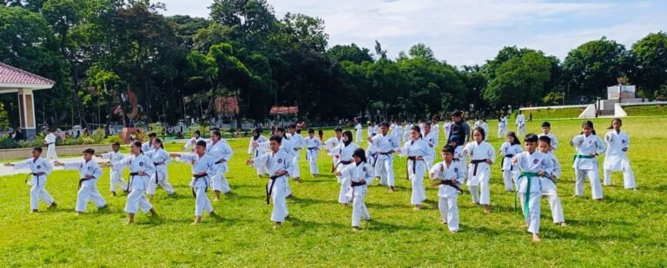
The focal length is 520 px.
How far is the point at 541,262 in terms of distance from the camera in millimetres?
6832

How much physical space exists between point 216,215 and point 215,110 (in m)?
50.1

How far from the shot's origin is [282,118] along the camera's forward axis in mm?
65312

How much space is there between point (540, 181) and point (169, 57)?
141ft

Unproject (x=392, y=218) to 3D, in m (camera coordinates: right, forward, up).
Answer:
(1.12, 9.75, -1.59)

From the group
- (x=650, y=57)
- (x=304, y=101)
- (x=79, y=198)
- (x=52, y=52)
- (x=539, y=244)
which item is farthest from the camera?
(x=650, y=57)

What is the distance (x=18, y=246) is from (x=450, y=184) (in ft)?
23.6

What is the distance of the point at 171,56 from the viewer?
46.4 m

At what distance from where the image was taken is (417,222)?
932cm

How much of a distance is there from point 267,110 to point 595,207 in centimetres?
5277

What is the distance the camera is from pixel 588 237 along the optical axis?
797cm

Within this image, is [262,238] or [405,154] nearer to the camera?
[262,238]

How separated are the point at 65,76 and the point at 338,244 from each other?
40.0 metres

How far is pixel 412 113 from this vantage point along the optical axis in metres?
71.6

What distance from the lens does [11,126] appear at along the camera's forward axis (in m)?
47.3

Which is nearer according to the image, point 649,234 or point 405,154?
point 649,234

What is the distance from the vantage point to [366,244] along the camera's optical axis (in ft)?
26.2

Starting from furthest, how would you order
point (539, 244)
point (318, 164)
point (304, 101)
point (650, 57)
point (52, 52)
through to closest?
point (650, 57) → point (304, 101) → point (52, 52) → point (318, 164) → point (539, 244)

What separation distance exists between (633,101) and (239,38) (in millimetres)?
47555

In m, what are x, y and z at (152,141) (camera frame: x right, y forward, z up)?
(-4.78, 13.65, -0.21)

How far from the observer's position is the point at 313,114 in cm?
6469

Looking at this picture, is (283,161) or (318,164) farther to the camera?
(318,164)

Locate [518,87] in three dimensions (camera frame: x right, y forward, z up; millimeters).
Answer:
(26282, 73250, 6647)
